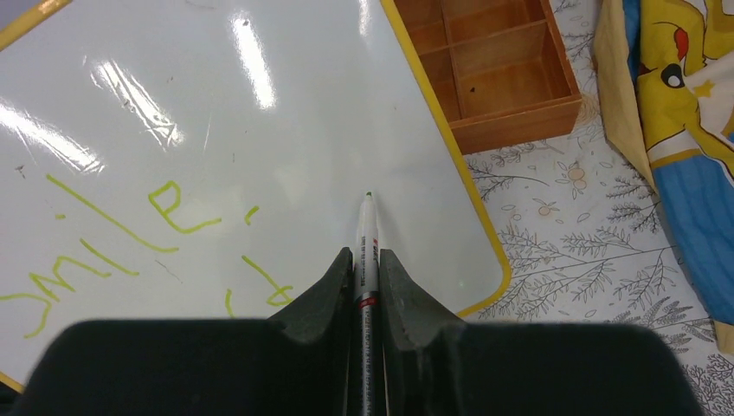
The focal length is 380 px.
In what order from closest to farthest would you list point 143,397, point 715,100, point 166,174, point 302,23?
point 143,397
point 302,23
point 166,174
point 715,100

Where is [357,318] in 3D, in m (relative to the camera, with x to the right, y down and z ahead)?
(-0.004, 0.030, 0.104)

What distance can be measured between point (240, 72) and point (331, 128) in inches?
2.09

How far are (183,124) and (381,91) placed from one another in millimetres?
105

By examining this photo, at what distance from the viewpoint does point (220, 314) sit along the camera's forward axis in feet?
0.82

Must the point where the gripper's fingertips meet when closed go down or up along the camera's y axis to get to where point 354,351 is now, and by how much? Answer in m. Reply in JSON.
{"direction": "down", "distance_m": 0.018}

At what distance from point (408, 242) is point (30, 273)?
0.23 m

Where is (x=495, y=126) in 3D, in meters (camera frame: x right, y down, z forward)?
(0.103, -0.071, 0.309)

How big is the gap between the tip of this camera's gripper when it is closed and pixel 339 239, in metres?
0.08

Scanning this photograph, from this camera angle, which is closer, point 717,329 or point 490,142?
point 717,329

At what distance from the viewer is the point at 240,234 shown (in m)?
0.23

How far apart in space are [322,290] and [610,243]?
270 mm

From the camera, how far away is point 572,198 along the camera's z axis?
30.6 centimetres

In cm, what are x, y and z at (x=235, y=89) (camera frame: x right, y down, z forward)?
(-6.9, -6.2, 18.9)

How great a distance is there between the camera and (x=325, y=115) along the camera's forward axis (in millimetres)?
199

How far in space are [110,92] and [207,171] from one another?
58mm

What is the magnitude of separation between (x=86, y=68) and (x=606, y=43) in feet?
1.24

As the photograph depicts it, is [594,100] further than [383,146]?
Yes

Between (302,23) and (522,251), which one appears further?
(522,251)

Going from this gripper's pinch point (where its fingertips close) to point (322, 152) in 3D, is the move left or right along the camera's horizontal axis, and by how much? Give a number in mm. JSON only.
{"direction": "left", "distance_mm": 26}

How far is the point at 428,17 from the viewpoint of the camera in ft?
1.38

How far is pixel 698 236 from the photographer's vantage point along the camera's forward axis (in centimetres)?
25.5

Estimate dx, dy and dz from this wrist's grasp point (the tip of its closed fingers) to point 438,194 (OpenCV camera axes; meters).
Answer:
(0.041, -0.029, 0.074)

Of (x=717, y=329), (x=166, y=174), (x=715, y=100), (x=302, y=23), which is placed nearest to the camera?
(x=302, y=23)

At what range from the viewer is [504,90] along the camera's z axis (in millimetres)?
356

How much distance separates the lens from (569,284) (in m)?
0.28

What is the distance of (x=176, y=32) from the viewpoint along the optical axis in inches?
6.92
